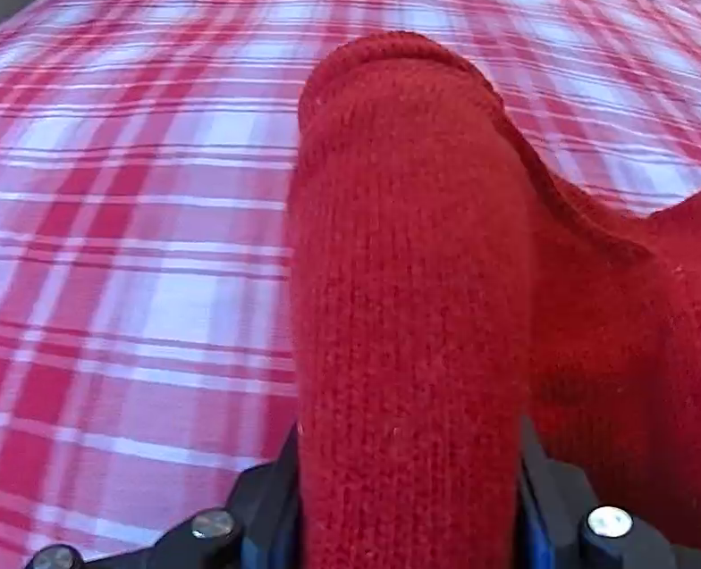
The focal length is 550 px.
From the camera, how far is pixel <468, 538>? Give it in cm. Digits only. 7.8
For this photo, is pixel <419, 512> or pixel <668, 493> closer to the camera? pixel <419, 512>
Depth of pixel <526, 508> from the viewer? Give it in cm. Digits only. 8.2
